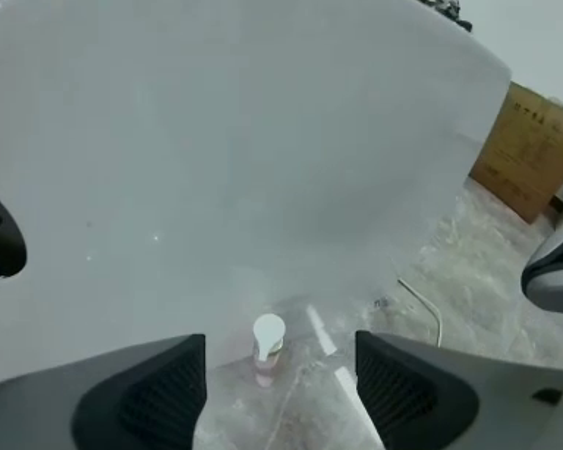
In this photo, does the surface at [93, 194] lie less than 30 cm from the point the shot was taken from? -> Yes.
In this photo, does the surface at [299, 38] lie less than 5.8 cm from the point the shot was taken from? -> No.
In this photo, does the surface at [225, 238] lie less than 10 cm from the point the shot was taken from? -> No.
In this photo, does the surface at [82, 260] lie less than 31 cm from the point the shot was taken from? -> Yes.
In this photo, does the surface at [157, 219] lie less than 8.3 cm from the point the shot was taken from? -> No.
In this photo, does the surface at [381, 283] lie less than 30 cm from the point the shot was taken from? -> No.
